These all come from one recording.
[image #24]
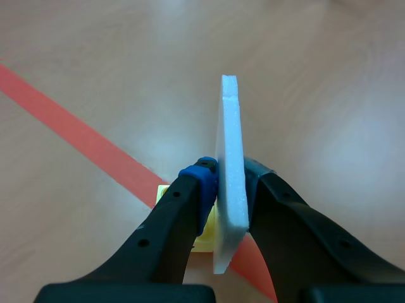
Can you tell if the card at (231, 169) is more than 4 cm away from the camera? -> Yes.
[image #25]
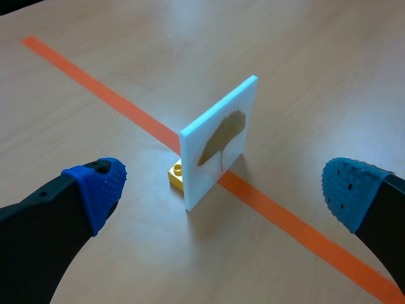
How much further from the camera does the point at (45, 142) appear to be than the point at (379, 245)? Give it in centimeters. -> About 19.4 cm.
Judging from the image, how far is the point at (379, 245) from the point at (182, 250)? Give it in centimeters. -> About 16.1 cm.
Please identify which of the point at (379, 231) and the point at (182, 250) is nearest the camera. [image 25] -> The point at (379, 231).
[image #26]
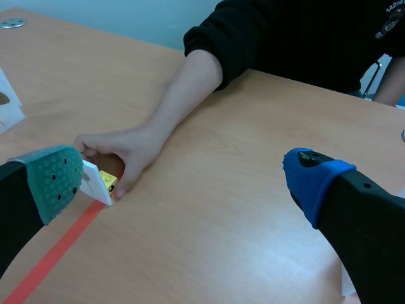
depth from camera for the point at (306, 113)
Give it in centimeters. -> About 52.8 cm.
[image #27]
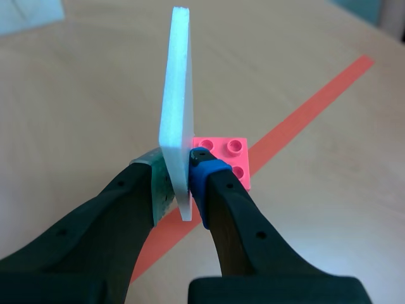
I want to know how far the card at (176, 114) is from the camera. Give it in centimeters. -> About 7.4 cm.
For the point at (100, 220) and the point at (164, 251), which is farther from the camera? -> The point at (164, 251).
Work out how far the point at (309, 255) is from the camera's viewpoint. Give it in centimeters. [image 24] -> About 7.0 cm.
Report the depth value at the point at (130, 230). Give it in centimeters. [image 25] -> About 22.0 cm.
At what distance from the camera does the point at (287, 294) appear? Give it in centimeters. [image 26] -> About 29.8 cm.
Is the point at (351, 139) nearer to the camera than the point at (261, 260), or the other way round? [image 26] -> The point at (261, 260).
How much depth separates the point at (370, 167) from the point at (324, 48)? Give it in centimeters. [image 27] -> About 11.2 cm.
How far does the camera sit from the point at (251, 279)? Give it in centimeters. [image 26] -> About 30.8 cm.
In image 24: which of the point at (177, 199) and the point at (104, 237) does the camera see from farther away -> The point at (104, 237).
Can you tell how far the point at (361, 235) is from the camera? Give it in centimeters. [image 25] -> About 8.5 cm.
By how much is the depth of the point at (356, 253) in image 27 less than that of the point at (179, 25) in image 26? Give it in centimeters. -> 83.6 cm.
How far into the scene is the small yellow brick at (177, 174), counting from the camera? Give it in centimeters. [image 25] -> About 23.8 cm.
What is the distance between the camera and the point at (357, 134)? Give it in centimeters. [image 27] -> About 26.7 cm.
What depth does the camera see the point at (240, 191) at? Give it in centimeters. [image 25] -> About 24.4 cm.
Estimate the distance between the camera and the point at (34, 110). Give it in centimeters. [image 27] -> About 21.4 cm.
